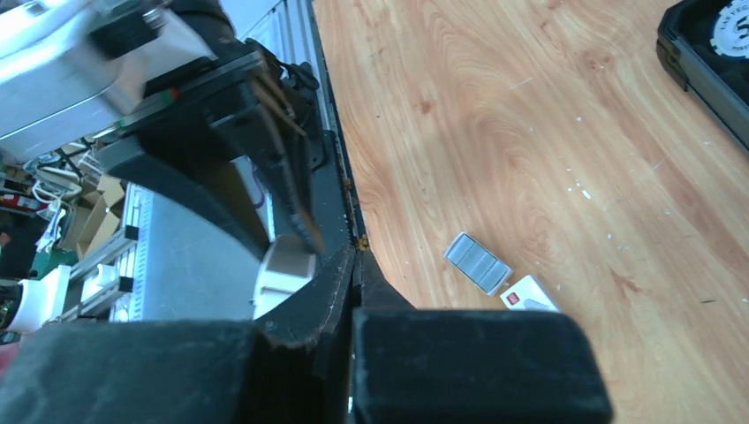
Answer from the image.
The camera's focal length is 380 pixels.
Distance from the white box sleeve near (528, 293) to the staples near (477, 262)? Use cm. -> 5.0
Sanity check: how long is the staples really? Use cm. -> 5.7
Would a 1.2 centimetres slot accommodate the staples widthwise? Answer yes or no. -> no
